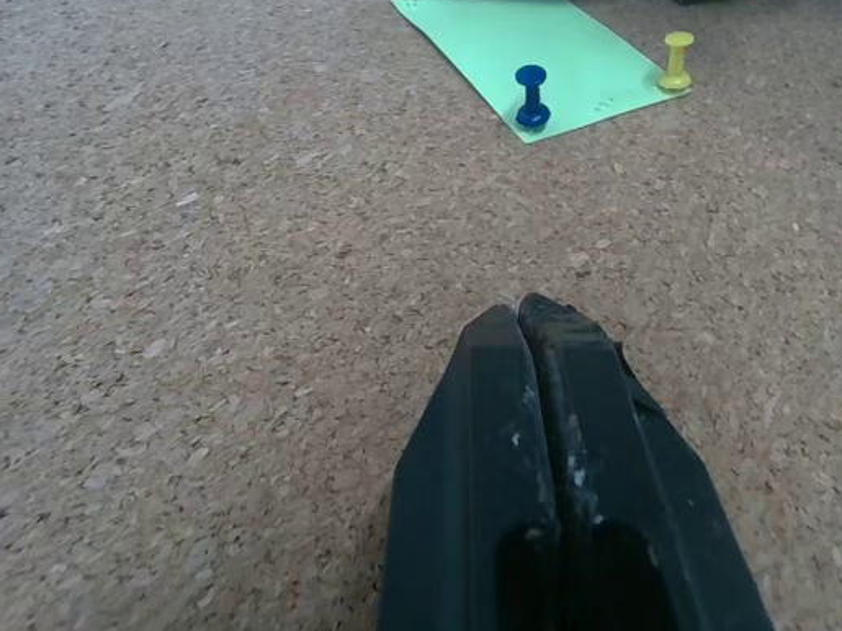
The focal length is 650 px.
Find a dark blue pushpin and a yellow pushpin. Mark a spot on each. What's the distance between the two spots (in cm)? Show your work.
Dark blue pushpin: at (532, 115), depth ≈ 14.7 cm
Yellow pushpin: at (674, 79), depth ≈ 16.0 cm
Offset across the image ≈ 3.8 cm
Depth offset = 16.0 - 14.7 = 1.3 cm
Straight-line distance = √(offset across the image² + depth offset²) = √(3.8² + 1.3²) = 4.0 cm
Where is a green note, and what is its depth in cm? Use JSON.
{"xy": [489, 33], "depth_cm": 17.8}
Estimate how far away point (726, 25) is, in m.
0.188
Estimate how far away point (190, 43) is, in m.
0.167
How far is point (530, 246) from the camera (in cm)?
12.4
